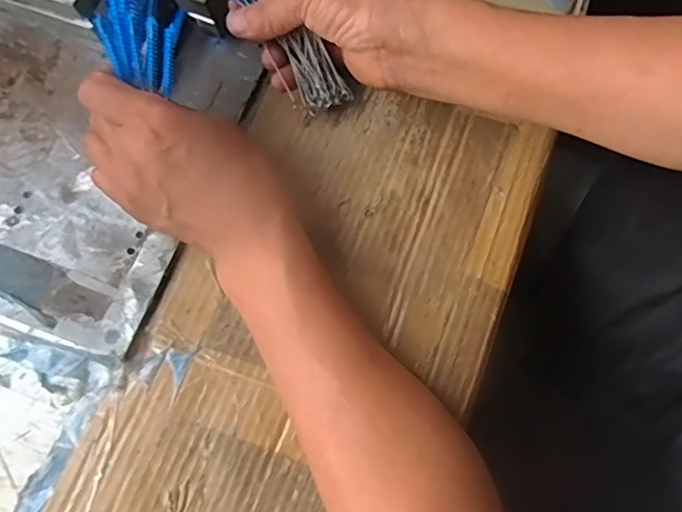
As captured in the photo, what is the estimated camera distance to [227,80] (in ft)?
1.363

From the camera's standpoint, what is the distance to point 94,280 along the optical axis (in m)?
0.383

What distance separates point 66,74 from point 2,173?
0.084 m

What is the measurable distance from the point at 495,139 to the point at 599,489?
28.0 cm

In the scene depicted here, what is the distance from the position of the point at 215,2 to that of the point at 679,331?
428 millimetres

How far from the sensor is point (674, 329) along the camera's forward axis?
42.9 cm

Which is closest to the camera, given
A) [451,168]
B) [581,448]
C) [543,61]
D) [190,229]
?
[543,61]

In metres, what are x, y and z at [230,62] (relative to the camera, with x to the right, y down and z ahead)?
(-0.079, -0.140, 0.418)

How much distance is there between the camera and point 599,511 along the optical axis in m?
0.408

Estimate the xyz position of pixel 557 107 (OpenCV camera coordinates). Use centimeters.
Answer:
(12.9, -8.8, 32.2)

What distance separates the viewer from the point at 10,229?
1.308 feet

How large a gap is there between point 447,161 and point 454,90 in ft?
0.216

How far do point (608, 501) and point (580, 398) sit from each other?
7.8 cm

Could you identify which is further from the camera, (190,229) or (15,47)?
(15,47)

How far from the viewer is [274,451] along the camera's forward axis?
0.352 meters

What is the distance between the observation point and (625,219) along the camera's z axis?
42.8cm

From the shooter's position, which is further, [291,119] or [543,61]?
[291,119]

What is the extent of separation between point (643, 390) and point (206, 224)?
1.175 ft

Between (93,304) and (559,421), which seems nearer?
(93,304)

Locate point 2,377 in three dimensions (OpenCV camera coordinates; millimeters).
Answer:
(-212, 77, 384)

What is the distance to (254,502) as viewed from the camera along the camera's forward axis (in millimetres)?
346

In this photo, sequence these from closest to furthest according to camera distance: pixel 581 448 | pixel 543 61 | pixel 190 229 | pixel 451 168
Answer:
pixel 543 61, pixel 190 229, pixel 451 168, pixel 581 448

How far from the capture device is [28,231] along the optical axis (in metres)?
0.397
